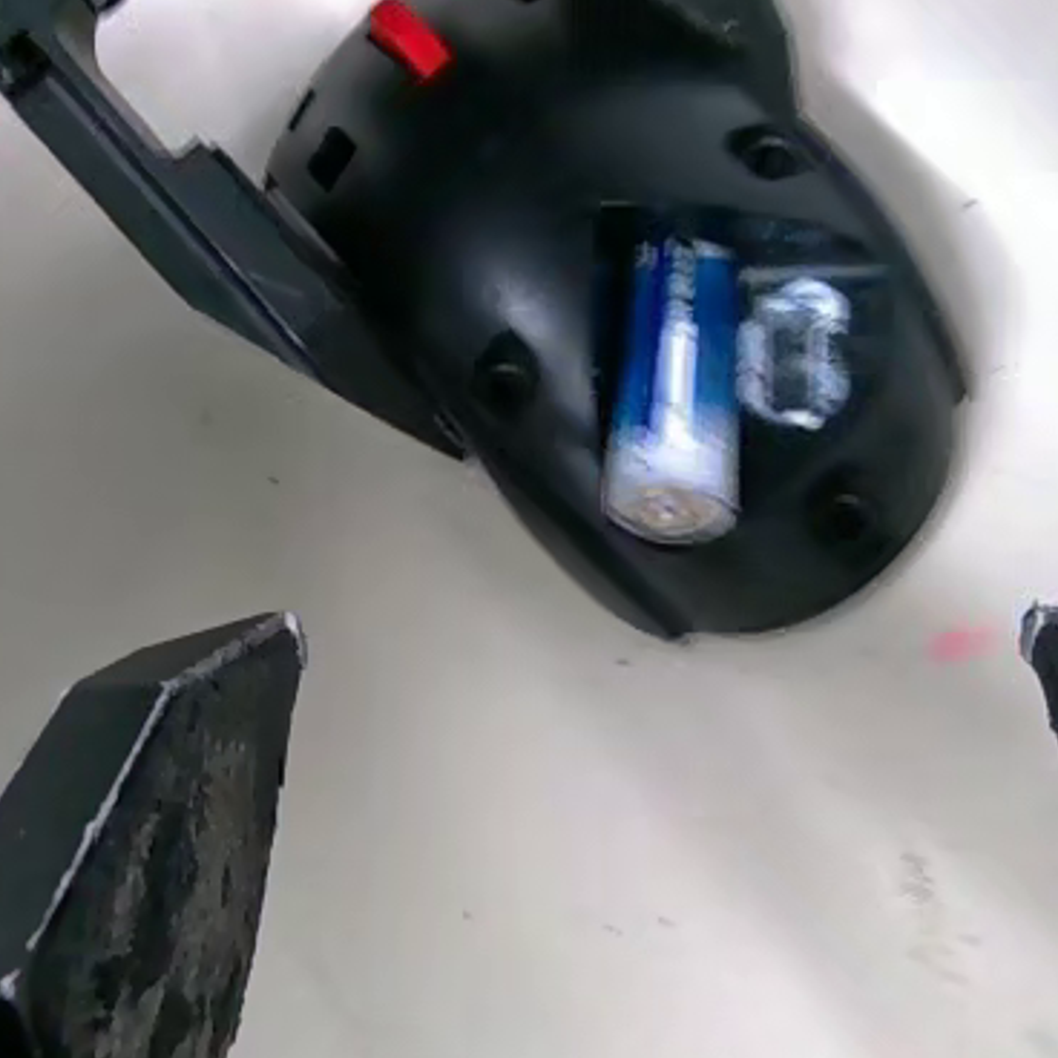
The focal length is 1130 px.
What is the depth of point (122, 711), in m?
0.070
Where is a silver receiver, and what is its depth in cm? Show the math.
Location: (794, 357)
Edge pixels: (794, 277), (794, 426)
Apparent size = 426 - 277 = 149 px
True size ≈ 1.8 cm
Distance = focal length · true size / apparent size = 1130 · 1.8 / 149 = 13.7 cm
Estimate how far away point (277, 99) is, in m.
0.186
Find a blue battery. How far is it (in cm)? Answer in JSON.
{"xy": [671, 386], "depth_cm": 13.3}
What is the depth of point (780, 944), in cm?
13.9
